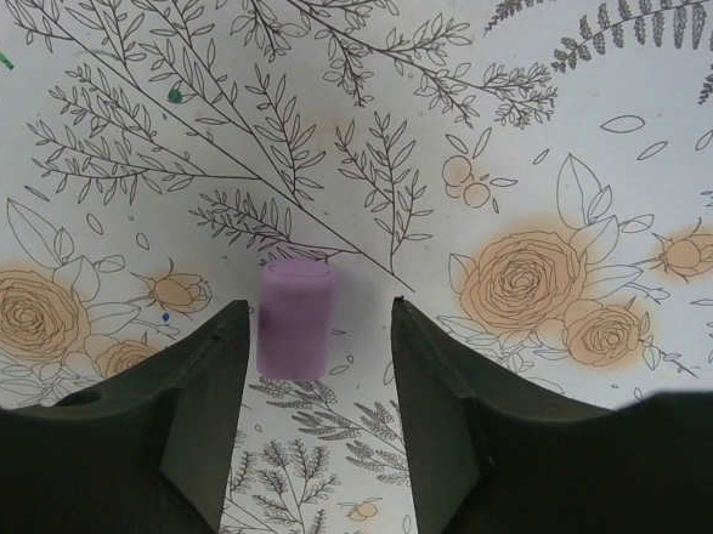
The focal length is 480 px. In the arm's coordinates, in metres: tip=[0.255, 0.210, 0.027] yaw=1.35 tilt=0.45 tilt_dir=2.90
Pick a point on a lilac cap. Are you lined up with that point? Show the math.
Lilac cap: pixel (298, 285)
Where the gripper would land: (320, 306)
Error right in the picture ≈ -0.007 m
Error up in the picture ≈ 0.007 m
Picture right, in the arm's axes = (cos(yaw), sin(yaw)) = (cos(1.35), sin(1.35)) = (0.219, 0.976)
Picture up, in the arm's axes = (-sin(yaw), cos(yaw)) = (-0.976, 0.219)
Move = error right * picture right + error up * picture up = -0.007 * (0.219, 0.976) + 0.007 * (-0.976, 0.219) = (-0.008, -0.005) m
Target = tip + move = (0.255, 0.210) + (-0.008, -0.005) = (0.247, 0.205) m
Length of the move = sqrt((-0.008)^2 + (-0.005)^2) = 0.009 m
Lined up (within 0.02 m)? 0.009 < 0.02, so yes
